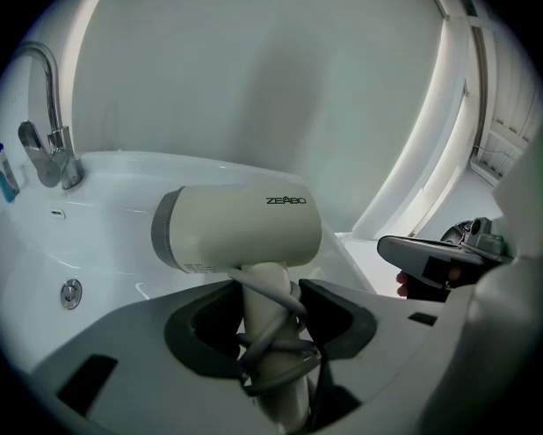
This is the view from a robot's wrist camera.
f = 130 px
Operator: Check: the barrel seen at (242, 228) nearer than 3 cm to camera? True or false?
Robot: false
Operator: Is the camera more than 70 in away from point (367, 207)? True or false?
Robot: false
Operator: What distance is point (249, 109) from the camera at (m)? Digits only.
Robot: 0.295
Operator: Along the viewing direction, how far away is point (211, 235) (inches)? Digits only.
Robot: 2.9
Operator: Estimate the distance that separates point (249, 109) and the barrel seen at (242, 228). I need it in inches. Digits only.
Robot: 14.7
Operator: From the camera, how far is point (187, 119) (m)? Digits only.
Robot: 0.261
